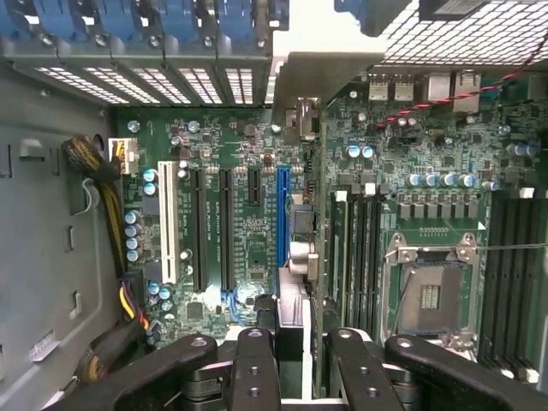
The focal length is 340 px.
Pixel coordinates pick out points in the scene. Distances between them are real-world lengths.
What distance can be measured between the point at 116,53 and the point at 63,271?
12.1cm

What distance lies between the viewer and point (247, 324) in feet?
0.839

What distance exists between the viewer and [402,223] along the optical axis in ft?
0.838

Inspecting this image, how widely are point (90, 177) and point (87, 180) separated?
1.8cm

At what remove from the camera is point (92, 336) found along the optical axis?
21.1 centimetres

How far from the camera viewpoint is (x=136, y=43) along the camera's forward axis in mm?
128

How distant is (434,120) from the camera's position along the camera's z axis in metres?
0.247

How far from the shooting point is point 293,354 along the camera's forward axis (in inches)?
4.54

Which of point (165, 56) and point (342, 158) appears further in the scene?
point (342, 158)

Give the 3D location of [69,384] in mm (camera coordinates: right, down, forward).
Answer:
(-111, 96, 182)

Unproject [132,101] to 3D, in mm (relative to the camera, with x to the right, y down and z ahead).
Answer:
(-92, -70, 218)

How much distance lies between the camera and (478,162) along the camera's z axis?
0.253 m

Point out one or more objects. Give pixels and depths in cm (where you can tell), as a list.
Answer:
- green motherboard [241, 231]: 25.0 cm
- pale metal bracket [312, 76]
- graphics card [300, 257]

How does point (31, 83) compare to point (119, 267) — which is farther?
point (119, 267)

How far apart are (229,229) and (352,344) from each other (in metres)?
0.152

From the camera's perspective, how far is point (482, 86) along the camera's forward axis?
0.234 m

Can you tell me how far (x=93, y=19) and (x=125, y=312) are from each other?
0.573 feet

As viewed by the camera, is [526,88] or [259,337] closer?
[259,337]
